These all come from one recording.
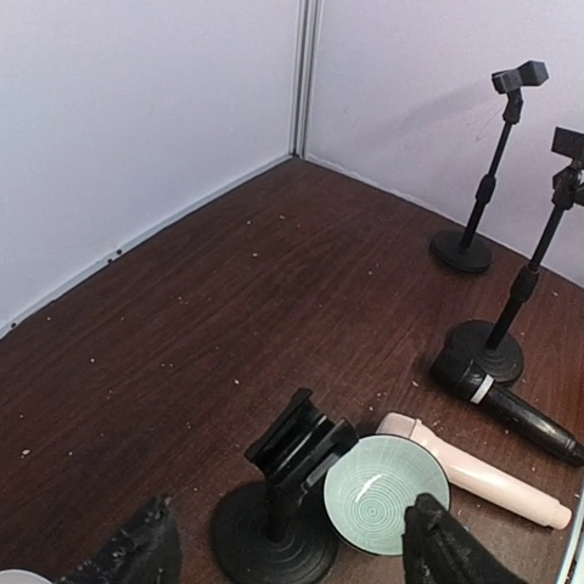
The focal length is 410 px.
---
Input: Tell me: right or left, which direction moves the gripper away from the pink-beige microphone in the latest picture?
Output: Left.
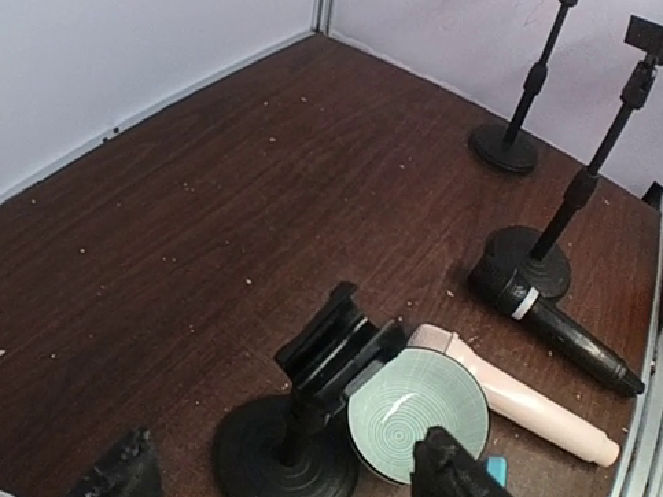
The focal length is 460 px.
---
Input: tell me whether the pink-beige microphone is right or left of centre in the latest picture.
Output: Right.
